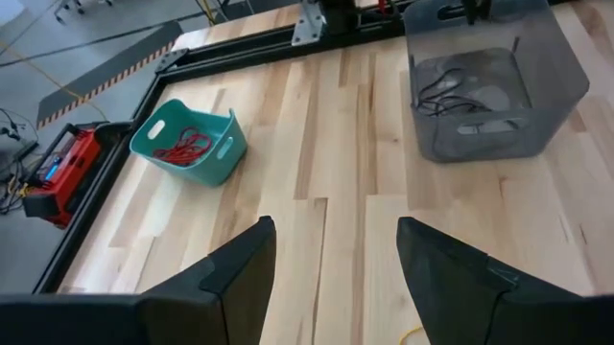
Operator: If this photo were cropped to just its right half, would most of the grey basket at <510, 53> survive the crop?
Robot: Yes.
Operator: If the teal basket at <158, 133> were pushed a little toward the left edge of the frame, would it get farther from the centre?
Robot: Yes.
